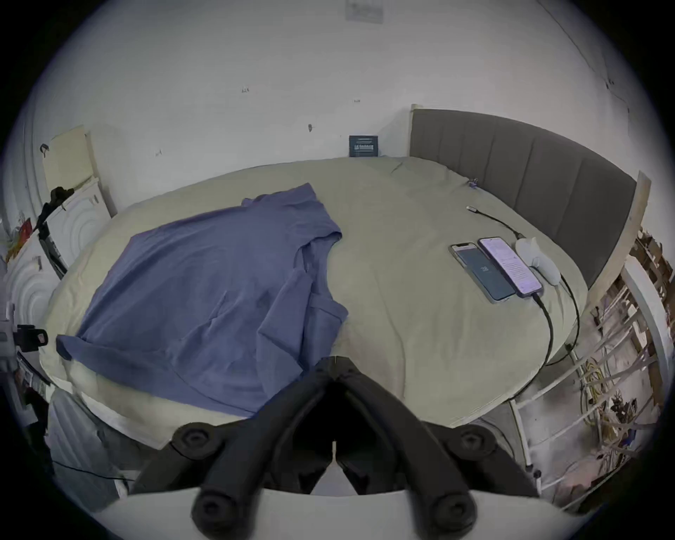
At what distance from the camera does the spot at <286, 122> appear? Use cm.
88.4 cm.
Depth of the spot at <360, 139> minus depth of the spot at <425, 276>? Use cm.
71.8 cm.
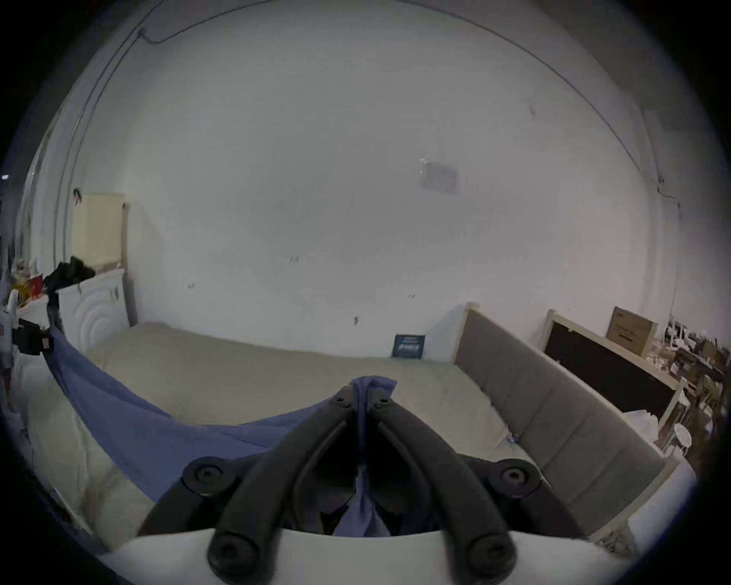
At what distance from the camera does the spot at <463, 163> appear? Use cm.
95.6 cm.
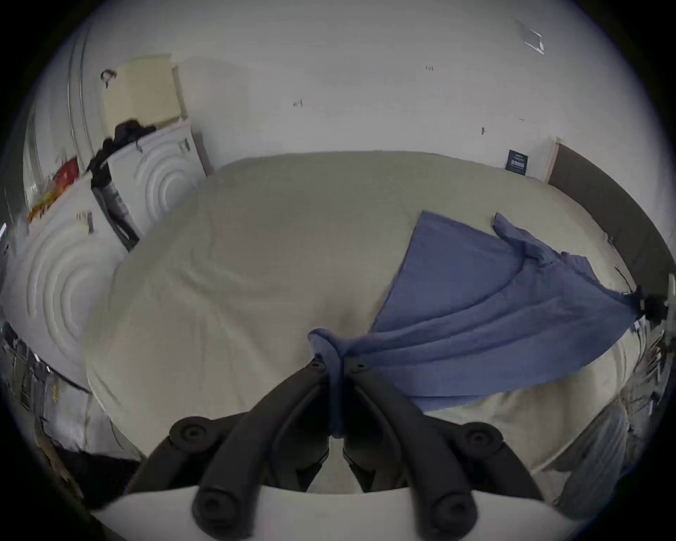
At what distance from the camera does the spot at <283, 211> appear? Use cm.
44.8 cm.
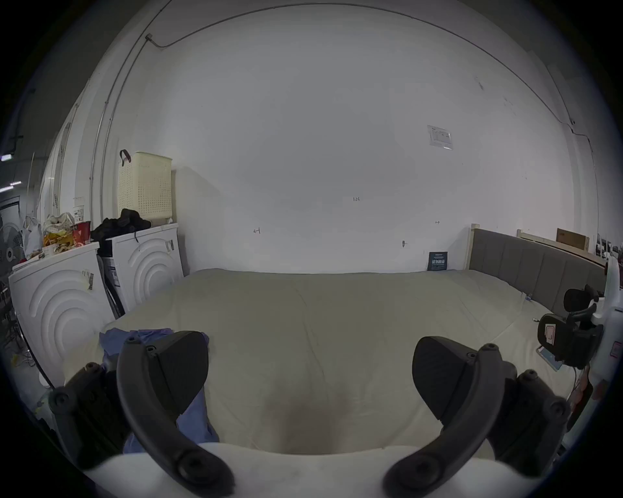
At what distance from the camera does the spot at <433, 362> appear? Use cm.
6.0 cm.
